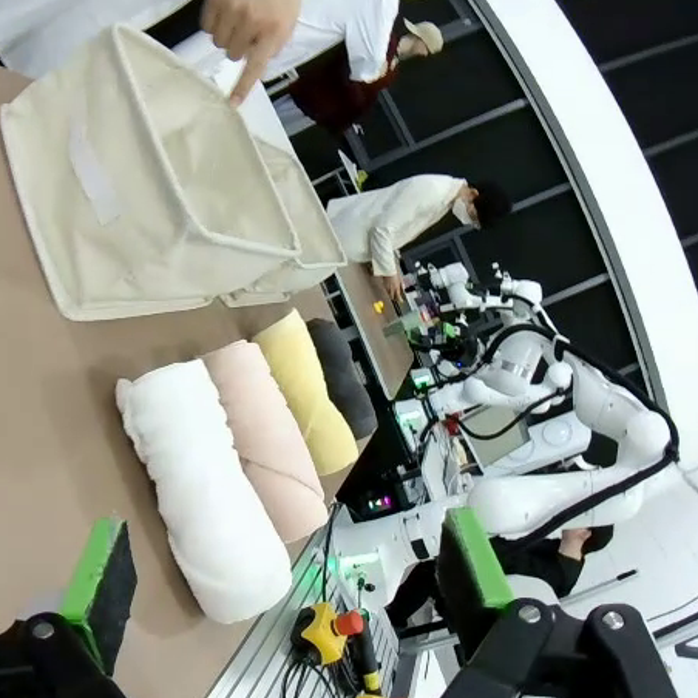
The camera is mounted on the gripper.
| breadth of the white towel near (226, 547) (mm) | 72 |
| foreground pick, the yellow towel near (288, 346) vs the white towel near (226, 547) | white towel |
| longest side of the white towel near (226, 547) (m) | 0.21 |
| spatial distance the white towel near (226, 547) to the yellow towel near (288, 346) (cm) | 36 |
